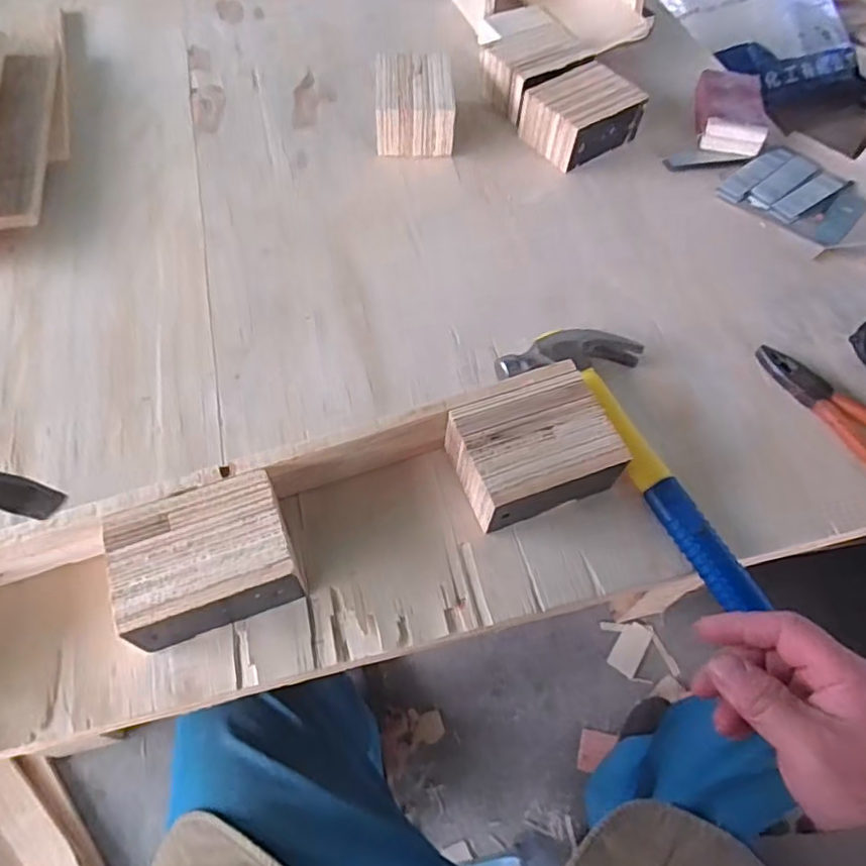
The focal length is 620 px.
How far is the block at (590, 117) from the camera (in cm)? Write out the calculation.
Opposite edges: (524, 142), (637, 86)
Actual span ~ 15.4 cm
Span in the image = sqrt((637 - 524)**2 + (142 - 86)**2) = 126 px
Depth = focal length * actual span / span in the image = 620 * 15.4 / 126 = 75.8 cm
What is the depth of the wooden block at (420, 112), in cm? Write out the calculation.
Opposite edges: (415, 54), (415, 157)
Actual span ~ 12.6 cm
Span in the image = 157 - 54 = 103 px
Depth = focal length * actual span / span in the image = 620 * 12.6 / 103 = 75.8 cm
